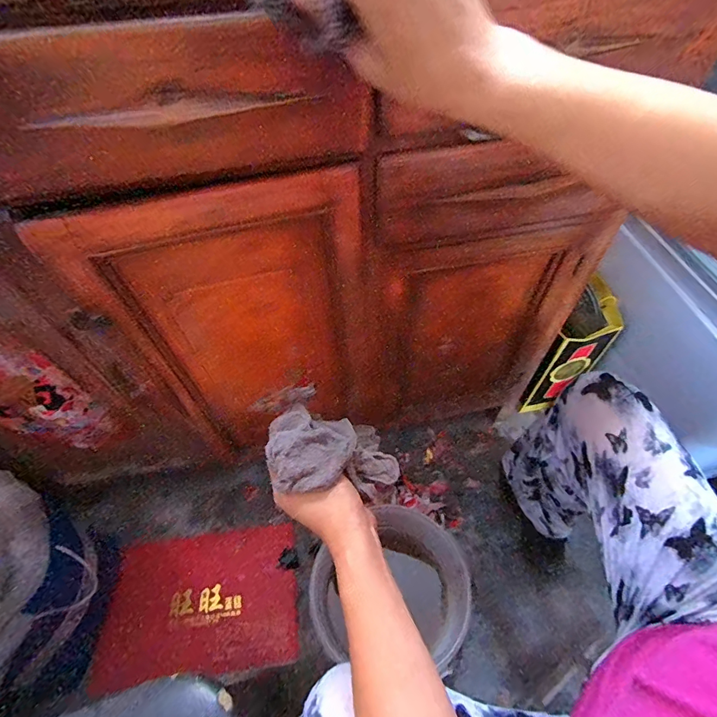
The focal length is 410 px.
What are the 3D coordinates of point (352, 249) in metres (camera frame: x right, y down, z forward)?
(-0.008, -0.138, 0.522)

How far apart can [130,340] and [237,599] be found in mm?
616

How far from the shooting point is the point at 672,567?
18.54 inches

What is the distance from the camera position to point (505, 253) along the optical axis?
572 millimetres

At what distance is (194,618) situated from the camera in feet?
2.719

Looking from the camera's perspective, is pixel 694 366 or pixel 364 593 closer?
pixel 364 593

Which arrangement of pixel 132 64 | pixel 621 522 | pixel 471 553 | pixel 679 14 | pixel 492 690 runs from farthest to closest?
pixel 471 553 > pixel 492 690 > pixel 621 522 > pixel 679 14 > pixel 132 64

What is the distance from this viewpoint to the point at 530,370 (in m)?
0.845

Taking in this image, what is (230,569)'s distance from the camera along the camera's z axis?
34.82 inches

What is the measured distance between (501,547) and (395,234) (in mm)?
733

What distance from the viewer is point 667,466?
0.494 m

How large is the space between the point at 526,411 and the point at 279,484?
858 millimetres

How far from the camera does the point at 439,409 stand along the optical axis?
2.928 feet

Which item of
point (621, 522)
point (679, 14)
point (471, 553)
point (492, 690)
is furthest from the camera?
point (471, 553)

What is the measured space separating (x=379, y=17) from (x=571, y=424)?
20.44 inches

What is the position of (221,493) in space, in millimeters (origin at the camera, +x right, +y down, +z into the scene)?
(-313, 310, 939)

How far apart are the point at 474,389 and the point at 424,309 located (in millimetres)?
278

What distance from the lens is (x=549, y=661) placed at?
77.7 cm

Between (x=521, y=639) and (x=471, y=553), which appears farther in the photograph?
(x=471, y=553)

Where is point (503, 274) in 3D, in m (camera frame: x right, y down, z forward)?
(0.218, -0.127, 0.616)

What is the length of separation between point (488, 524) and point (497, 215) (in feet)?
2.301

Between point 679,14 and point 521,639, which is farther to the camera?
point 521,639

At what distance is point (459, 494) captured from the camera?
3.165ft
